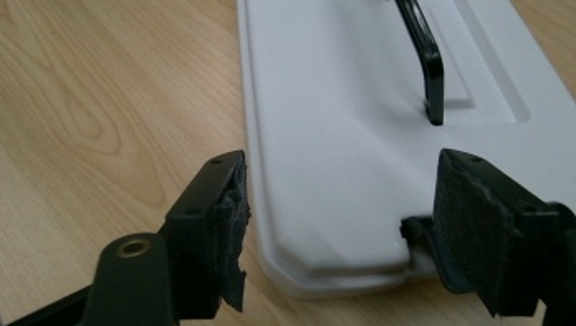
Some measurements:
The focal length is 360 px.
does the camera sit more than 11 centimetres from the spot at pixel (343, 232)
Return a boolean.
true
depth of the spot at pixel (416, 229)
~13.9 centimetres
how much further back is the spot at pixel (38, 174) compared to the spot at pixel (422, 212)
~2.3 centimetres
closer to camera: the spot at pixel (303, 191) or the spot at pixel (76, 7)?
the spot at pixel (303, 191)
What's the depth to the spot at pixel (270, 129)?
~16.3 centimetres
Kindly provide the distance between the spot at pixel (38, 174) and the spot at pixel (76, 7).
~11.7 centimetres
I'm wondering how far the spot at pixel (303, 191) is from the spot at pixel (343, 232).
~2.3 centimetres
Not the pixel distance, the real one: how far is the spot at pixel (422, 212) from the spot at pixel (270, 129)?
~7.5 centimetres
